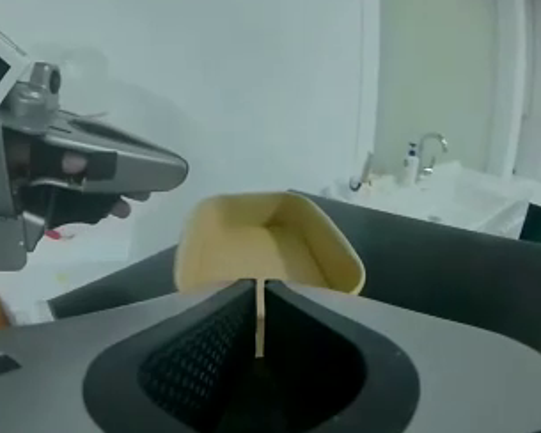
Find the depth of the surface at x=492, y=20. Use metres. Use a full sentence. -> The z-distance from the camera to the surface at x=492, y=20 is 1.330m.
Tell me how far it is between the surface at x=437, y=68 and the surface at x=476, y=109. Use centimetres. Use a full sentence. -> As the crow flies, the surface at x=437, y=68 to the surface at x=476, y=109 is 62.5cm.
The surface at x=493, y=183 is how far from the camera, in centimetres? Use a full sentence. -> The surface at x=493, y=183 has a depth from the camera of 123.1cm.
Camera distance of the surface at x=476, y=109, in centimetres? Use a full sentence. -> The z-distance from the camera to the surface at x=476, y=109 is 155.9cm.
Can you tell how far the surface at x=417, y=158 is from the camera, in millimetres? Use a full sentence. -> The surface at x=417, y=158 lies at roughly 1098mm from the camera.
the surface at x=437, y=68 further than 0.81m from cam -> Yep.
